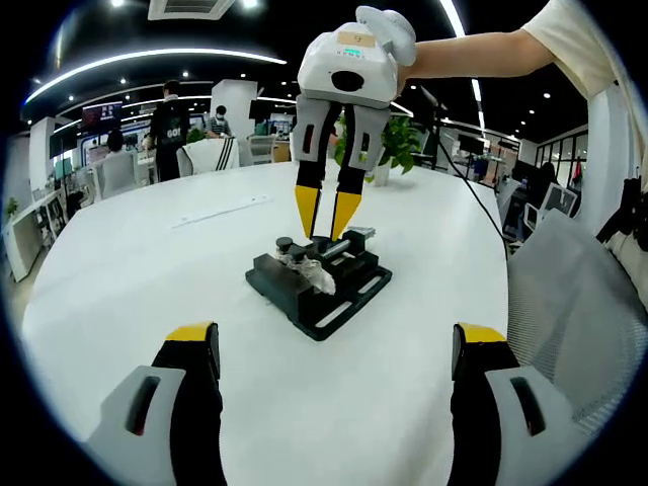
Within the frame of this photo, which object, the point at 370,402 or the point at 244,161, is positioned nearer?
the point at 370,402

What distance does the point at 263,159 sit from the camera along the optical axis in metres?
3.06

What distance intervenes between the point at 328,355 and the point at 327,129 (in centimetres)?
20.6

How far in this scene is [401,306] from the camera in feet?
0.78

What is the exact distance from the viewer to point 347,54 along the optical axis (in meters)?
0.10

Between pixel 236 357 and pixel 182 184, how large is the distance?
0.82 metres

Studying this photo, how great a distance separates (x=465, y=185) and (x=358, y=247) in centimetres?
132.1

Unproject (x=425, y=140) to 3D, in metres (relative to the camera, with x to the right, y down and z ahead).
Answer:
(0.940, -0.948, 1.840)

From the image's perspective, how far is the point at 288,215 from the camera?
47.2cm

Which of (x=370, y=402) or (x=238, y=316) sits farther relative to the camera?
(x=238, y=316)

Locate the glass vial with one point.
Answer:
(308,271)

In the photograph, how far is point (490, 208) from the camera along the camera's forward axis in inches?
29.33

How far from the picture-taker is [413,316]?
0.728 ft

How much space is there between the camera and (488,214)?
2.135 feet

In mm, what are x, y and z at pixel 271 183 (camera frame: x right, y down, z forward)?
(-215, -186, 737)

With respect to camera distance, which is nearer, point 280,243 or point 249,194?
point 280,243

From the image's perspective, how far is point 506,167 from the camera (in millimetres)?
3774

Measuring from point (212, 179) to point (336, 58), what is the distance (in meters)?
0.85
